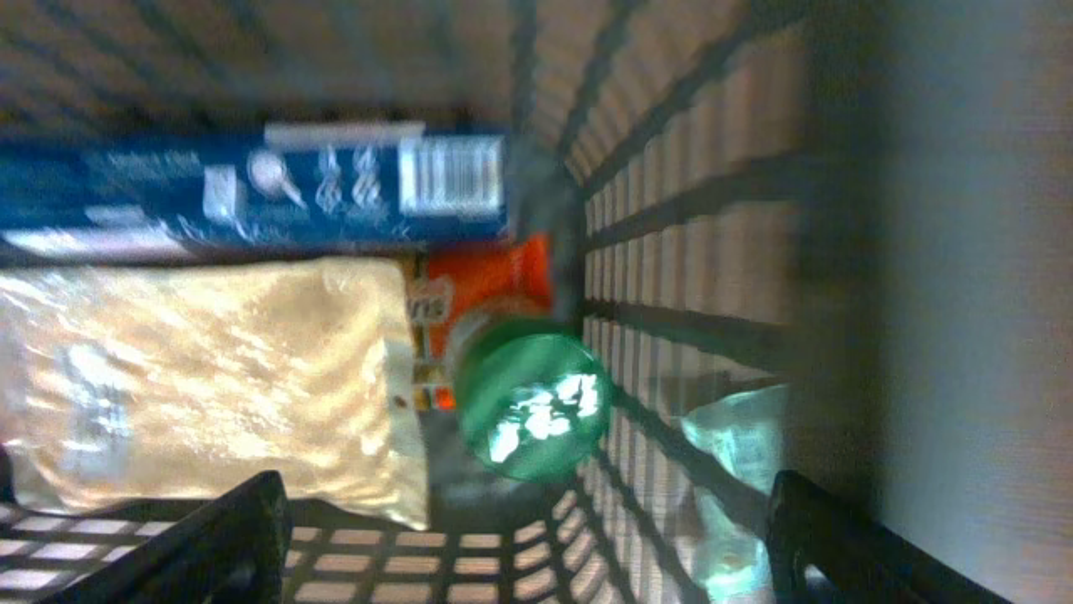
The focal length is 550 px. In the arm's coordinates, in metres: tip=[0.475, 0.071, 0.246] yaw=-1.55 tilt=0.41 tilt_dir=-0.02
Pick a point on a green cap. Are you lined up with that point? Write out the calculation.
Green cap: at (533, 388)
Going straight down, the gripper lands at: (527, 383)
Gap right in the image ≈ 0.002 m
Gap up in the image ≈ -0.002 m
Image right, in the arm's axes = (cos(yaw), sin(yaw)) = (cos(-1.55), sin(-1.55)) = (0.021, -1.000)
Image up, in the arm's axes = (-sin(yaw), cos(yaw)) = (1.000, 0.021)
Move = gap right × image right + gap up × image up = 0.002 × (0.021, -1.000) + (-0.002) × (1.000, 0.021) = (-0.002, -0.002) m
Goal = tip + move = (0.475, 0.071) + (-0.002, -0.002) = (0.473, 0.069) m
Distance to move = √((-0.002)² + (-0.002)²) = 0.003 m
Lined up (within 0.02 m)? 0.003 < 0.02, so yes
